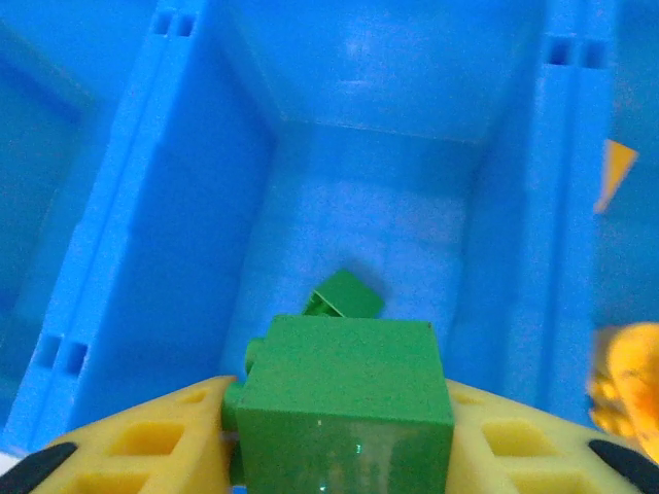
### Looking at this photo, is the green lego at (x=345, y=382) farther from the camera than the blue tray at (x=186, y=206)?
Nope

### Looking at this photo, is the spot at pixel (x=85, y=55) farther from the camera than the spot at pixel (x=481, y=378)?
Yep

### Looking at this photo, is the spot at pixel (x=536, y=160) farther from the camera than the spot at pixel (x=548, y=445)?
Yep

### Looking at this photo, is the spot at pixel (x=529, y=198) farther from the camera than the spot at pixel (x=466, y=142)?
Nope

